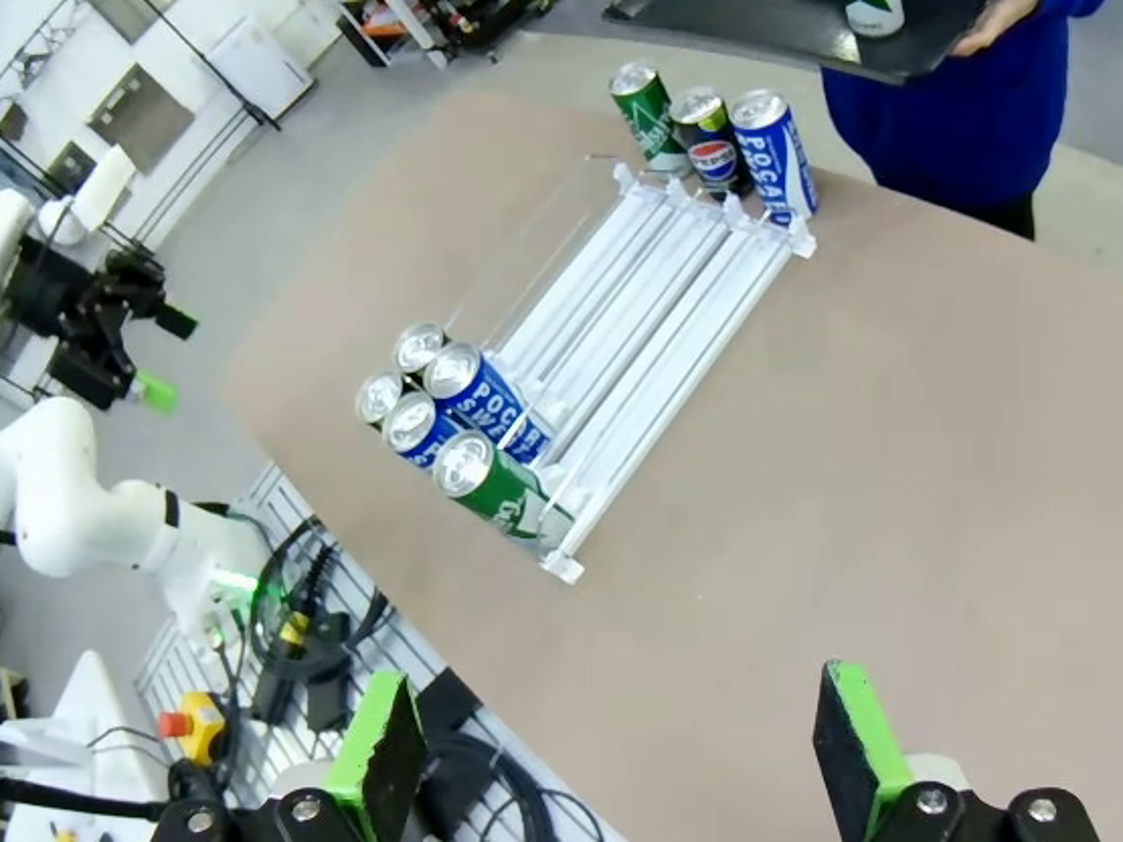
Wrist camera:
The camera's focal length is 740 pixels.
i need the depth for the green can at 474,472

20.0 in.

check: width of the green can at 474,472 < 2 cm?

No.

